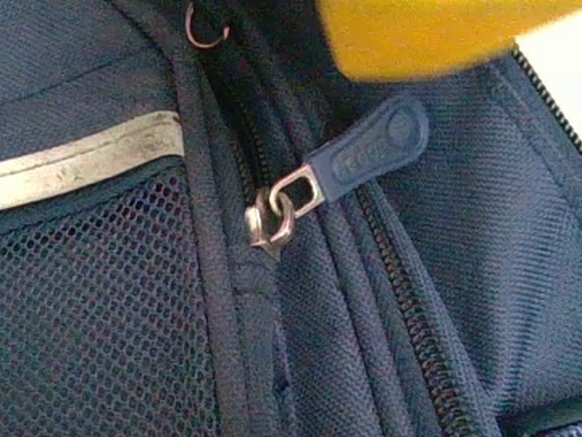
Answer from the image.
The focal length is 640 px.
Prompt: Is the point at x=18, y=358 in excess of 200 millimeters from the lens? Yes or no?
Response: No

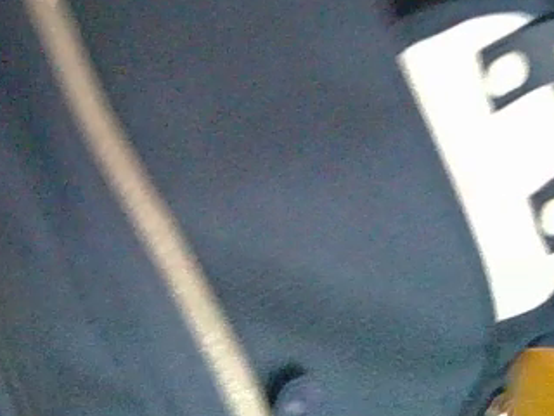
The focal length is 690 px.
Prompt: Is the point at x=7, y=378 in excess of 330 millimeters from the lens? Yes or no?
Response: No

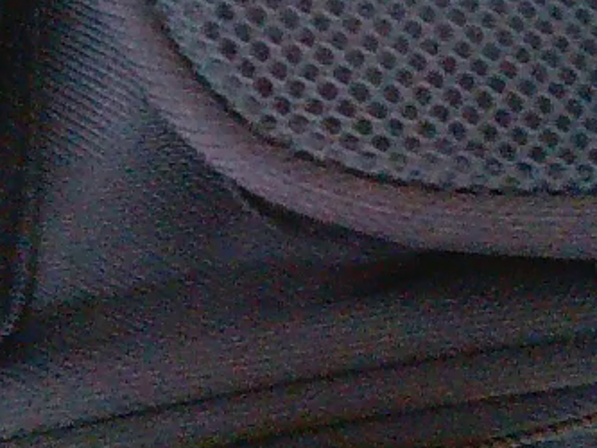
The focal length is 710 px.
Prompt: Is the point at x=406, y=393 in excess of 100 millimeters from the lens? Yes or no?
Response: No

